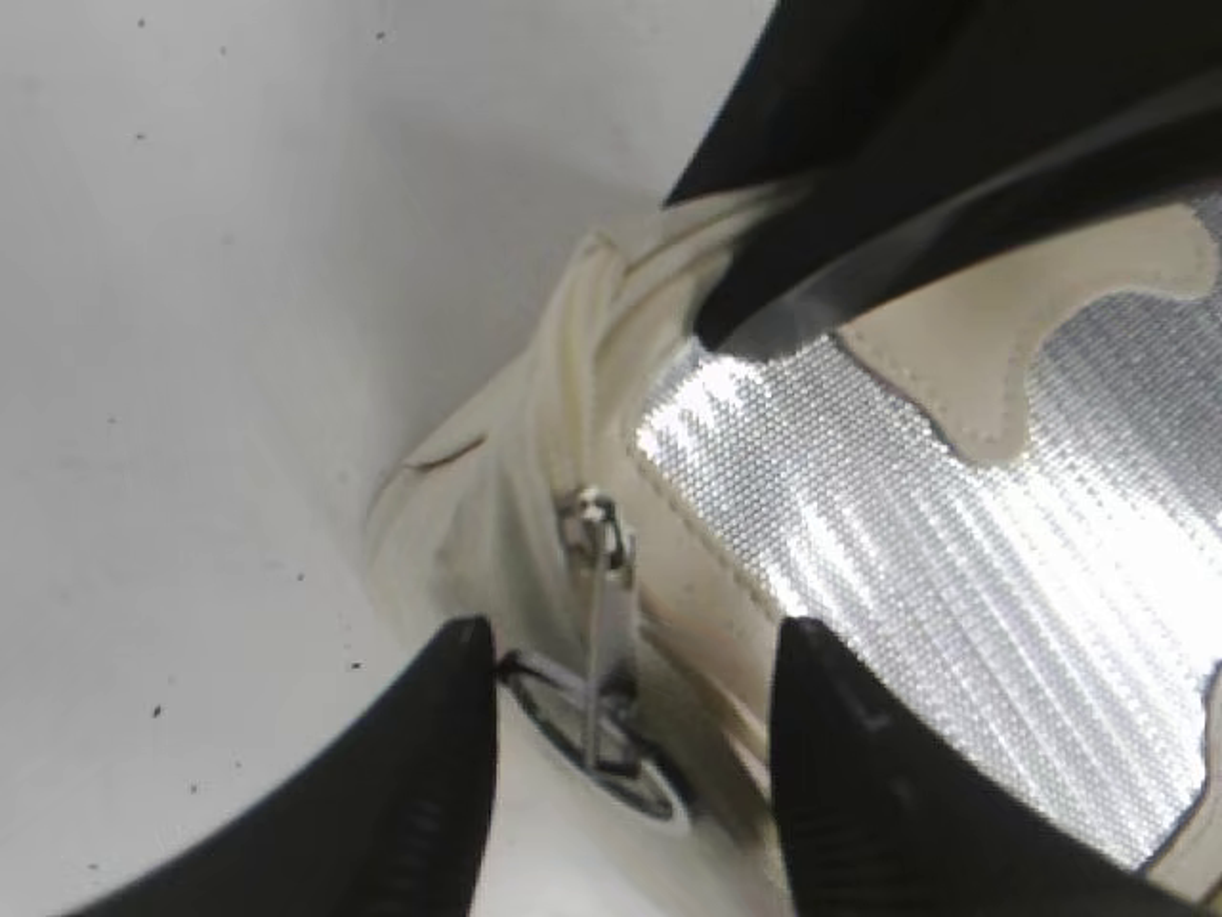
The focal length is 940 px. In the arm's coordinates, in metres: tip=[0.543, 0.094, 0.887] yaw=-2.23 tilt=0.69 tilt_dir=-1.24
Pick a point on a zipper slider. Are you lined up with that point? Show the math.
Zipper slider: pixel (606, 545)
Going straight down, the gripper lands at: (632, 705)
Offset right in the image ~ -0.006 m
Offset up in the image ~ 0.019 m
Image right, in the arm's axes = (cos(yaw), sin(yaw)) = (cos(-2.23), sin(-2.23)) = (-0.612, -0.790)
Image up, in the arm's axes = (-sin(yaw), cos(yaw)) = (0.790, -0.612)
Move = offset right * image right + offset up * image up = -0.006 * (-0.612, -0.790) + 0.019 * (0.790, -0.612) = (0.019, -0.007) m
Goal = tip + move = (0.543, 0.094) + (0.019, -0.007) = (0.562, 0.087) m
Distance to move = sqrt(0.019**2 + (-0.007)**2) = 0.02025 m
Lined up (within 0.02 m)? 0.02025 >= 0.02, so no
